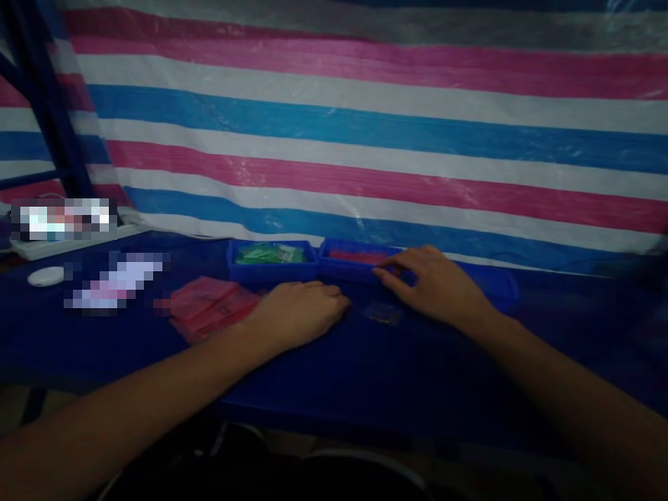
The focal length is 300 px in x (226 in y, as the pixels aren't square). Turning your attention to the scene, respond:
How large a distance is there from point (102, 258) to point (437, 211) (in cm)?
67.2

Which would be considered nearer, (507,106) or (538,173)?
(507,106)

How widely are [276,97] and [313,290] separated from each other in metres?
0.442

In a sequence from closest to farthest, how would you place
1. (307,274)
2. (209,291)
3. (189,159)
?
(209,291)
(307,274)
(189,159)

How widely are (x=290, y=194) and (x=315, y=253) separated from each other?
17.9 centimetres

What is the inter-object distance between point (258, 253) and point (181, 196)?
0.289 meters

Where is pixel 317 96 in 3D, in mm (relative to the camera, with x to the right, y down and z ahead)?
(-30, -356, 496)

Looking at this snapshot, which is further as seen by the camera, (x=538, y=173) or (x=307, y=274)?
(x=538, y=173)

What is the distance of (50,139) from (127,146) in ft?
0.431

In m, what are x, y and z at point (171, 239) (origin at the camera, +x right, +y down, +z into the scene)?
(-0.370, -0.031, 0.638)

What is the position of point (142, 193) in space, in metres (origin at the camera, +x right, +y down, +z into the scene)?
(-0.438, -0.171, 0.622)

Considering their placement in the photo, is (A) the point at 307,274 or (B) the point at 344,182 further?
(B) the point at 344,182

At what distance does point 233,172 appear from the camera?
1.788 ft

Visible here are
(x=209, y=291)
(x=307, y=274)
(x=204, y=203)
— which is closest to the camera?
(x=209, y=291)

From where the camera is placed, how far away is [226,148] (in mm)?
522

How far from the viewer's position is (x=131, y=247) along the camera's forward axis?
2.006 ft

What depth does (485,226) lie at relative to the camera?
0.646 meters

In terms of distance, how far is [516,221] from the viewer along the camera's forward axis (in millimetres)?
632

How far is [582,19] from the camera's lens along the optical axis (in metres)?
0.392

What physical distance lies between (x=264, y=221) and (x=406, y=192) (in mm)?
297

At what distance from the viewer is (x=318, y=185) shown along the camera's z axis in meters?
0.590

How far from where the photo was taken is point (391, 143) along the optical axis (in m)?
0.553

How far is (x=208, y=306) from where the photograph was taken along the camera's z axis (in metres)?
0.402
